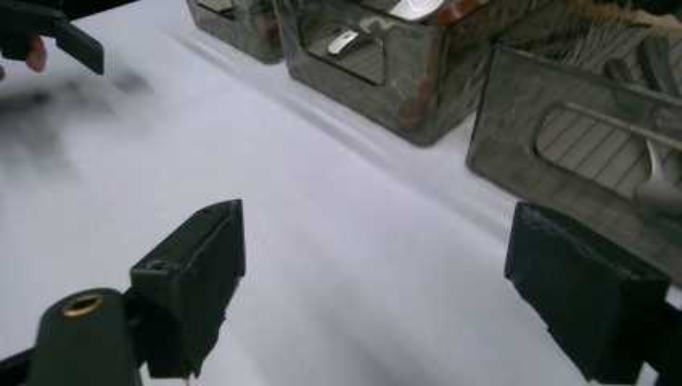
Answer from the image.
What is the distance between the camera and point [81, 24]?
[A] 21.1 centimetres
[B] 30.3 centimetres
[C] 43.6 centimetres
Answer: C
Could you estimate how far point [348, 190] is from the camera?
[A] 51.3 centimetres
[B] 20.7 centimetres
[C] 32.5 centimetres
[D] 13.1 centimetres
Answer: B
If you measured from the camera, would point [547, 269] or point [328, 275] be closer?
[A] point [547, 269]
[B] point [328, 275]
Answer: A
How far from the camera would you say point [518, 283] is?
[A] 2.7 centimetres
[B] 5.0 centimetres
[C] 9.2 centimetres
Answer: C
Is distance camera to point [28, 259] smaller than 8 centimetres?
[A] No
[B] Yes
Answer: A
